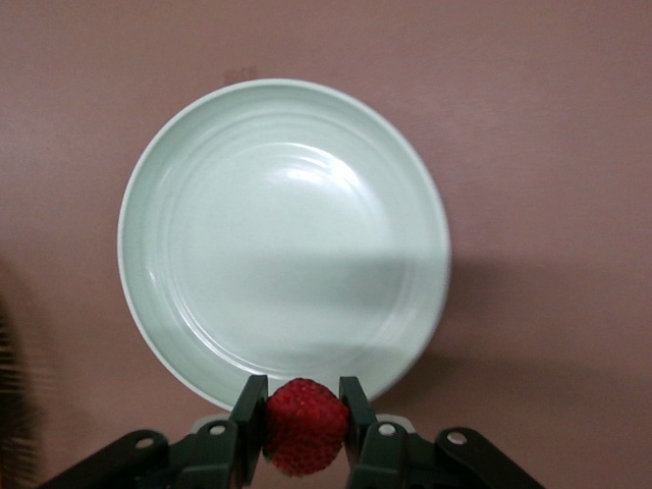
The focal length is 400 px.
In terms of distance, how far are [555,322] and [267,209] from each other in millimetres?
180

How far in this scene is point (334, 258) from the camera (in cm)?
23.7

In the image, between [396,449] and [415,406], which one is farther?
[415,406]

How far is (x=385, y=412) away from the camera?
246 millimetres

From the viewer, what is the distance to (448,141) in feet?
0.733

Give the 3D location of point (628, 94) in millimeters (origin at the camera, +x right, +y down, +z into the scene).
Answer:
(156, -81, 204)

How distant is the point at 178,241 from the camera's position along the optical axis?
24.8 cm

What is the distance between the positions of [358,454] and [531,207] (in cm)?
17.3

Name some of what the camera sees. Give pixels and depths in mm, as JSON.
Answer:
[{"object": "strawberry", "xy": [303, 426], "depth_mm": 132}, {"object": "pale mint-green plate", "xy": [285, 239], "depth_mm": 241}]

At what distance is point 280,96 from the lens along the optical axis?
221 millimetres

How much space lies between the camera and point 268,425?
13.8 centimetres

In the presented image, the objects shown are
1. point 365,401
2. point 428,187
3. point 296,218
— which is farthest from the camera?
point 296,218

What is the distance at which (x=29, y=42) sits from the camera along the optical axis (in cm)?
26.8

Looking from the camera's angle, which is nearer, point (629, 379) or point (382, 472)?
point (382, 472)

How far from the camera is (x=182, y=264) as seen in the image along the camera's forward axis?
250 millimetres

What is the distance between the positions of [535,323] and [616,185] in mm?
86

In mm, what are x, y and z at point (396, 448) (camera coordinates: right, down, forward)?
(19, 55, 108)

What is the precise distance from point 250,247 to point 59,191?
0.149 meters
